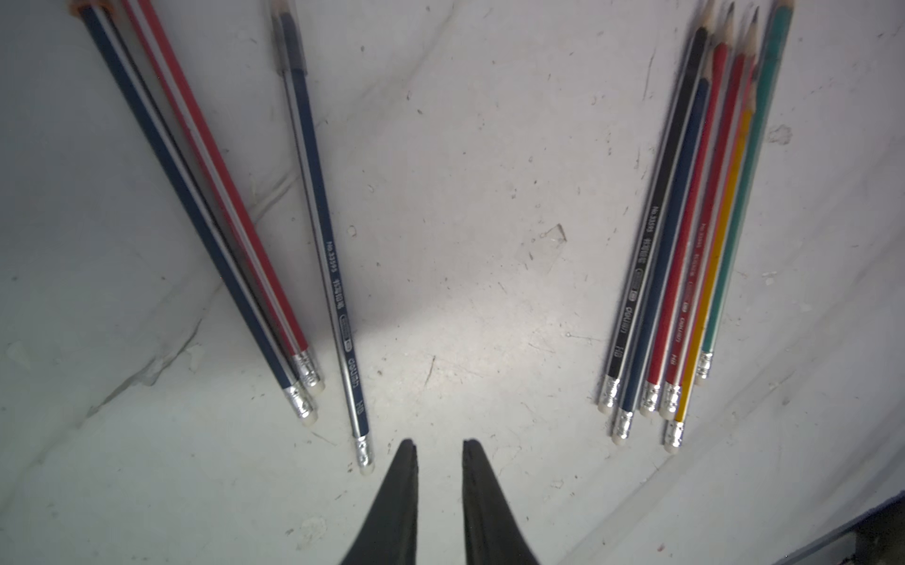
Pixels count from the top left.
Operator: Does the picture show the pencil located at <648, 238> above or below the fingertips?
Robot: In the picture, the pencil located at <648, 238> is above the fingertips.
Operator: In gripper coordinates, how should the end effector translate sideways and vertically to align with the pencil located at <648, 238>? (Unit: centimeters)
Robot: The gripper should go 9.5 cm to the right and 3.6 cm up.
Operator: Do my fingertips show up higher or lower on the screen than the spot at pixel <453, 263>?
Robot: The fingertips are lower in the picture.
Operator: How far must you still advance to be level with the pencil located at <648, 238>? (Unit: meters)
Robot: Estimated 0.079 m.
